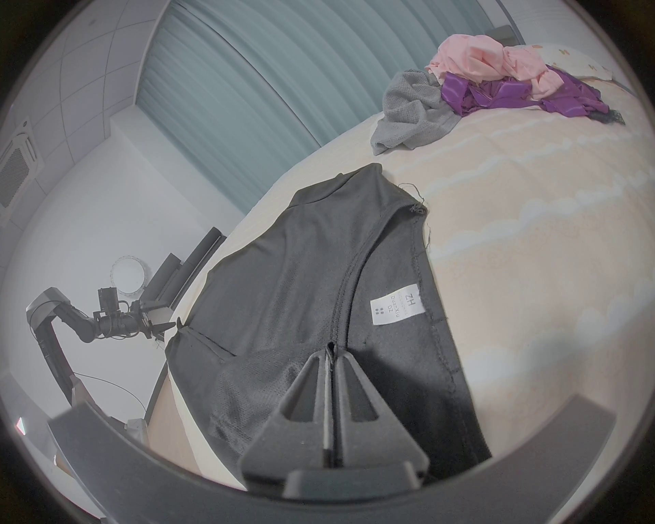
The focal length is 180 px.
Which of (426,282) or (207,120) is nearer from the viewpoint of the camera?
(426,282)

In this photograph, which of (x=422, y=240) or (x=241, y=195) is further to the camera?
(x=241, y=195)

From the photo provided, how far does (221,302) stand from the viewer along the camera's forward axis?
0.30m

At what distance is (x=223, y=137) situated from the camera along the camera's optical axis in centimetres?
159.3

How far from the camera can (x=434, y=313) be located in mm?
86

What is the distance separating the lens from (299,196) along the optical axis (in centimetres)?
30.2

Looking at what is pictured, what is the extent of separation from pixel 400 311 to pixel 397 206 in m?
0.09

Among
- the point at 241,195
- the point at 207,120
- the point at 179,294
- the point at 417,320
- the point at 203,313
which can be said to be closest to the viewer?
the point at 417,320

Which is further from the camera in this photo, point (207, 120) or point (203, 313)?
point (207, 120)

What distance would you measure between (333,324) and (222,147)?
246.1cm

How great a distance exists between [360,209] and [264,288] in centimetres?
15.4

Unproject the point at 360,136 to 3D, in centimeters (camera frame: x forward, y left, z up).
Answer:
(54.3, -12.1, 44.4)

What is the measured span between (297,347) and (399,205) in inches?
5.37

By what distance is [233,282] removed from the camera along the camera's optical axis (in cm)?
32.0

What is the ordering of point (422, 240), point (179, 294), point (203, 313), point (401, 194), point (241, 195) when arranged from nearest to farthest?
point (422, 240) < point (401, 194) < point (203, 313) < point (179, 294) < point (241, 195)

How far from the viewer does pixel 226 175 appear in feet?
6.74

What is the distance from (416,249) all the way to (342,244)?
7.3cm

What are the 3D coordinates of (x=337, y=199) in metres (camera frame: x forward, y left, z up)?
(0.237, -0.016, 0.087)

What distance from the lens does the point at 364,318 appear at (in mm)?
111

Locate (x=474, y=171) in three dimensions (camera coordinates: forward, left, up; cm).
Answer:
(12.5, -14.0, 8.5)

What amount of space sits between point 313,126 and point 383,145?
142.2 cm

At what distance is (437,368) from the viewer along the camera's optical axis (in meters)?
0.07

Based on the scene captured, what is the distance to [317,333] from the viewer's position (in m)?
0.12
